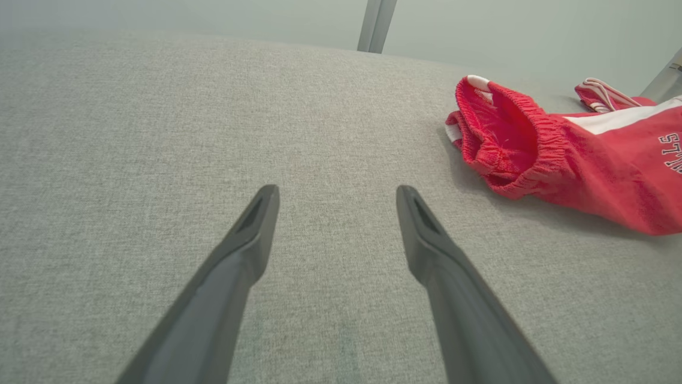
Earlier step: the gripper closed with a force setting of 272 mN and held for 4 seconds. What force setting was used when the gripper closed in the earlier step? 272 mN
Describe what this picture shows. A two-fingered gripper is over a grey fabric-like surface, with red and white clothing lying at the right side.
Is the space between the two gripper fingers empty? Yes, there is nothing held between the fingers.
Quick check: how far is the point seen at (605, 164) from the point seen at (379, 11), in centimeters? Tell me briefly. I'd say 60.6 cm.
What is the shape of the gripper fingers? Long and narrow with rounded tips
